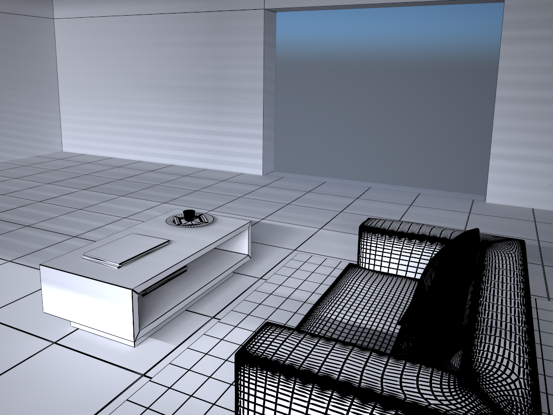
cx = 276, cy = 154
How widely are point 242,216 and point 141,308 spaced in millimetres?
2196

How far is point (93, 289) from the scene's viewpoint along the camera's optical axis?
2420 millimetres

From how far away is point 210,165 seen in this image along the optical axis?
6.94 m

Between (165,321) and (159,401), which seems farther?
(165,321)

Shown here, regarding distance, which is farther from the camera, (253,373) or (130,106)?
(130,106)

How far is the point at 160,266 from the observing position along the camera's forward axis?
2570mm

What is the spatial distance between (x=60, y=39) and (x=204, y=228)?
240 inches

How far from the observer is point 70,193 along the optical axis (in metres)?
5.51

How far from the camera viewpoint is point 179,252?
2779 mm

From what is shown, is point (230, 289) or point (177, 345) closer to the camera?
point (177, 345)

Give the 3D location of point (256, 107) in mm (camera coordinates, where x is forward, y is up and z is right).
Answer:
(6467, 642, -268)

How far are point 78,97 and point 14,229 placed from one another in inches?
161

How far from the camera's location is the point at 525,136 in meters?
5.11

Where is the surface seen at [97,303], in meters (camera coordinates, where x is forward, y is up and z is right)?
(2.42, -0.76, -0.91)

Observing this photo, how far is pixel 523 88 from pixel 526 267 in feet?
11.1

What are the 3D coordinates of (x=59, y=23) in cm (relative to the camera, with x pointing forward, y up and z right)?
(782, 215, -357)

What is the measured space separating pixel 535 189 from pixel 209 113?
422 cm

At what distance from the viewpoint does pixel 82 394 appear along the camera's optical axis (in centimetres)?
213

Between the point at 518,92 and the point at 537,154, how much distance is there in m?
0.69

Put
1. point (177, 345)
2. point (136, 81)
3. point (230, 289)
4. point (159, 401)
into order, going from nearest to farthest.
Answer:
point (159, 401) < point (177, 345) < point (230, 289) < point (136, 81)

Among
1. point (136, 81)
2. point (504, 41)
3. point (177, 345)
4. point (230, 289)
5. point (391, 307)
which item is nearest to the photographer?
point (391, 307)

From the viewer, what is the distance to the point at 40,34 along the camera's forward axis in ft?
25.1

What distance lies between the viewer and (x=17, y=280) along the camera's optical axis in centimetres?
326
